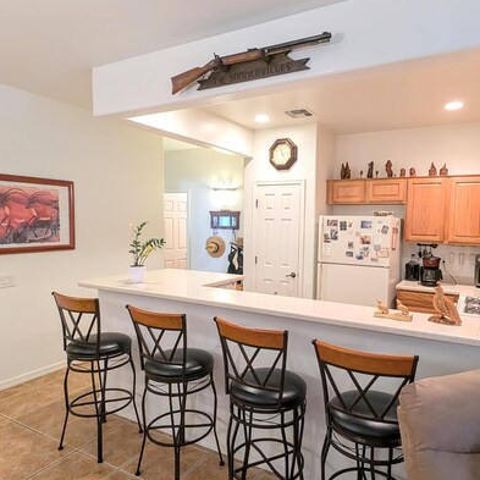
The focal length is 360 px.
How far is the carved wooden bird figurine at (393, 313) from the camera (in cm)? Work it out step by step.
Edge pixels: (374, 311), (412, 317)
Physical span ≈ 21.6 cm
Apparent span = √((412 − 374)² + (317 − 311)²) = 38 px
Distance from the camera = focal length × physical span / apparent span = 360 × 21.6 / 38 = 204.6 cm
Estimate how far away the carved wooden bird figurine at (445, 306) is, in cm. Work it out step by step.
Edge pixels: (439, 282), (439, 323)
Physical span ≈ 21.8 cm
Apparent span = 323 − 282 = 41 px
Distance from the camera = focal length × physical span / apparent span = 360 × 21.8 / 41 = 191.4 cm
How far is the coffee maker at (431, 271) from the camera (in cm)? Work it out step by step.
Edge pixels: (431, 255), (431, 286)
Physical span ≈ 35.9 cm
Apparent span = 286 − 255 = 31 px
Distance from the camera = focal length × physical span / apparent span = 360 × 35.9 / 31 = 416.9 cm
